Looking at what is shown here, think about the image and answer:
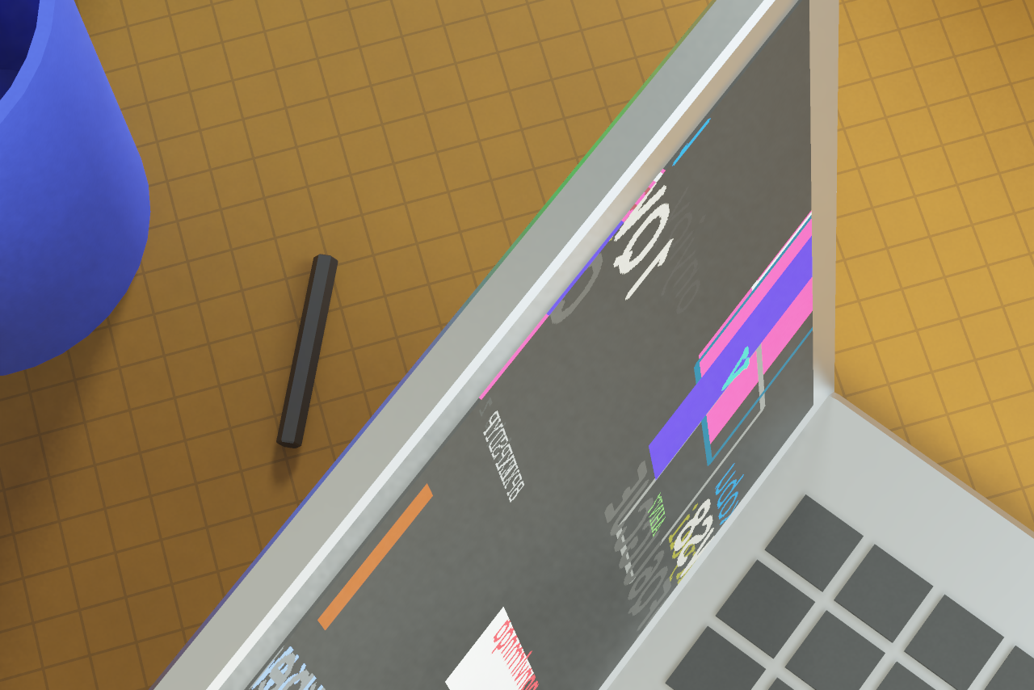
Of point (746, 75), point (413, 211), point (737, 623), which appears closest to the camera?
point (746, 75)

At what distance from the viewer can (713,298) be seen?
0.393 metres

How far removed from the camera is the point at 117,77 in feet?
1.808

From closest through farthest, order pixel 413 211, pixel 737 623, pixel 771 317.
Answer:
pixel 771 317 < pixel 737 623 < pixel 413 211

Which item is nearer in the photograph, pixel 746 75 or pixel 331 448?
pixel 746 75

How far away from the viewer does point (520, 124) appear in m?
0.547

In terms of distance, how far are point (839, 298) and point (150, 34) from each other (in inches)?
7.22

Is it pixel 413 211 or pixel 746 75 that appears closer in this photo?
pixel 746 75

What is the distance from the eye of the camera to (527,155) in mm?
544

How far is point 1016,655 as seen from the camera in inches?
19.36

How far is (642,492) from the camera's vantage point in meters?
0.424

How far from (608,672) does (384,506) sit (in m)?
0.176

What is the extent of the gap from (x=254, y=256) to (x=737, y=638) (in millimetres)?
148

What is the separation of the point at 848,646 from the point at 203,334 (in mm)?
169

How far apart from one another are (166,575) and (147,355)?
5.4cm

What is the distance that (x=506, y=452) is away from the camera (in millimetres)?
346

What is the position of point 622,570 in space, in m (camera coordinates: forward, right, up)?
(0.444, 0.021, -0.045)

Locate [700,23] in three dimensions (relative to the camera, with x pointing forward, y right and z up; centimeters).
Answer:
(33.5, 2.8, 4.9)

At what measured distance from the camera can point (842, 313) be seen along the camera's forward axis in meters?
0.531

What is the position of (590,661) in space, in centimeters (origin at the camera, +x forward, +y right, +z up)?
(46.2, 1.5, -6.6)

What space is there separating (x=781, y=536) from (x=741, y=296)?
109 mm

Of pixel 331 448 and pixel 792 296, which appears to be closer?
pixel 792 296

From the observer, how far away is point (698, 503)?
465mm
